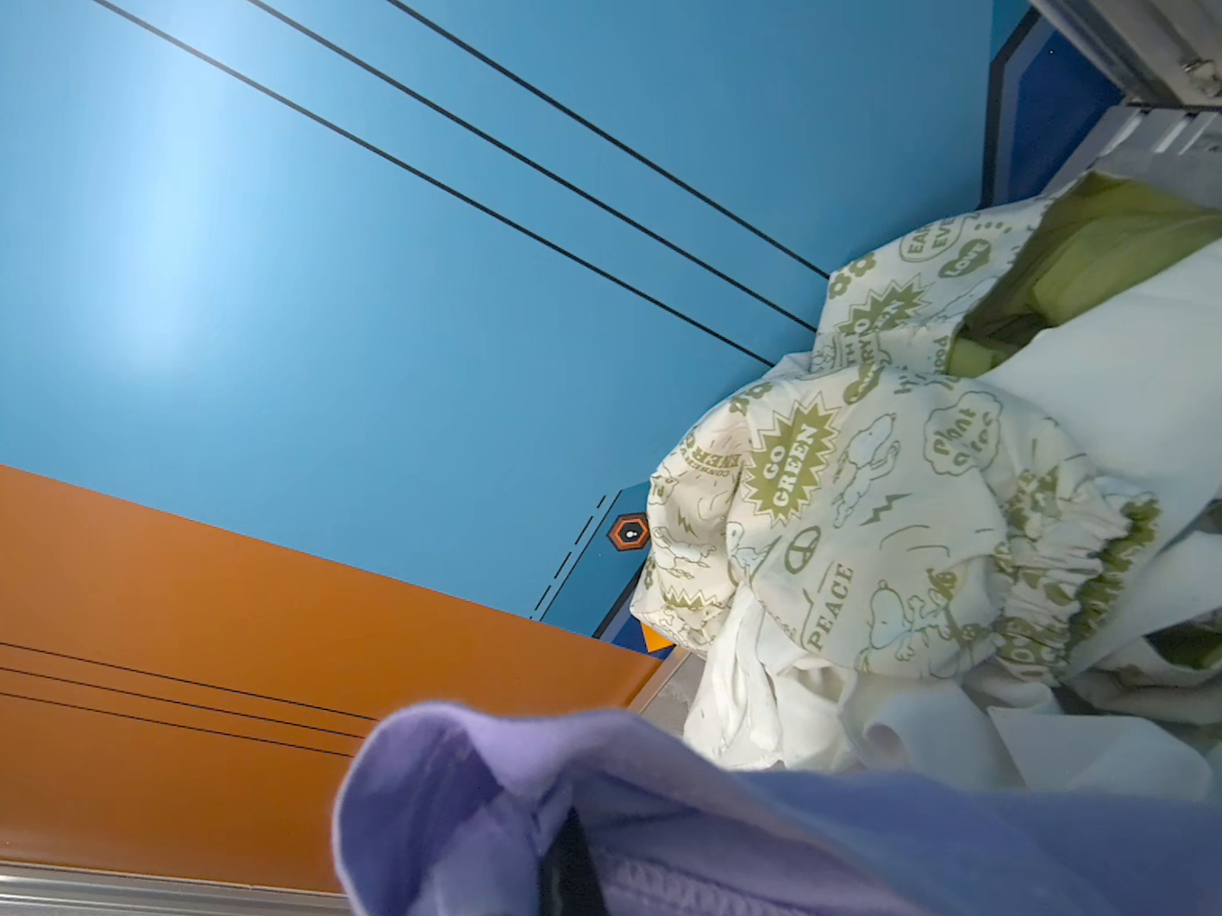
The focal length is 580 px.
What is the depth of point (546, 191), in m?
0.397
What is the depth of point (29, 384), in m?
0.427
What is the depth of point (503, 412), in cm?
48.3
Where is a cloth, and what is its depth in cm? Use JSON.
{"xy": [916, 523], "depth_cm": 28.0}
